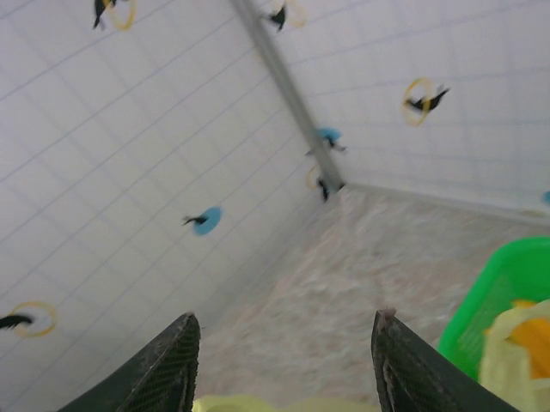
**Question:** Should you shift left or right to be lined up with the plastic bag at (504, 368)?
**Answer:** right

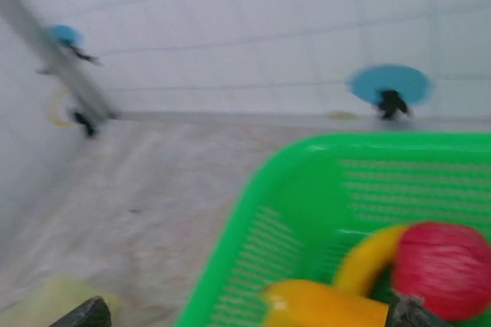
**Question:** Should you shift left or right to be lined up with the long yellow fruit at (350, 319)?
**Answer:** right

